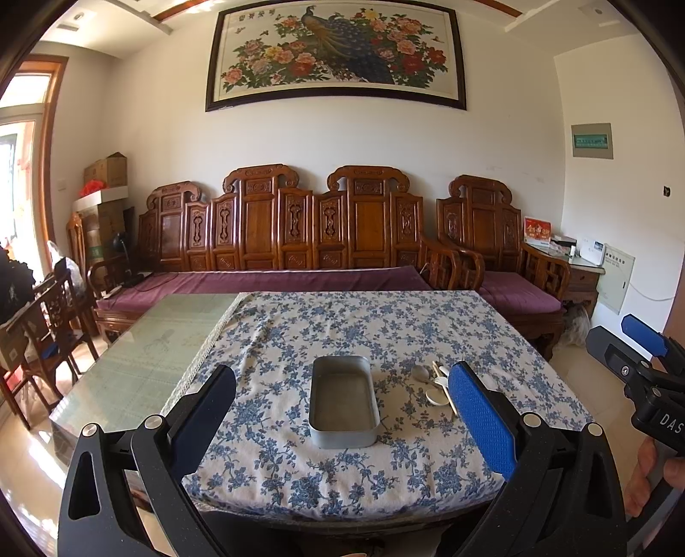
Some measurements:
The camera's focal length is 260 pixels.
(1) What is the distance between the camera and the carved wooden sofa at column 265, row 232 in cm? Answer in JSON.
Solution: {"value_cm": 161.9}
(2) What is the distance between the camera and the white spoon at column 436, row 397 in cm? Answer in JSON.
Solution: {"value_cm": 50.8}
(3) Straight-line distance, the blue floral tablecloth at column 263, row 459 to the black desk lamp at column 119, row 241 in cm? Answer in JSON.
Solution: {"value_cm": 182.8}
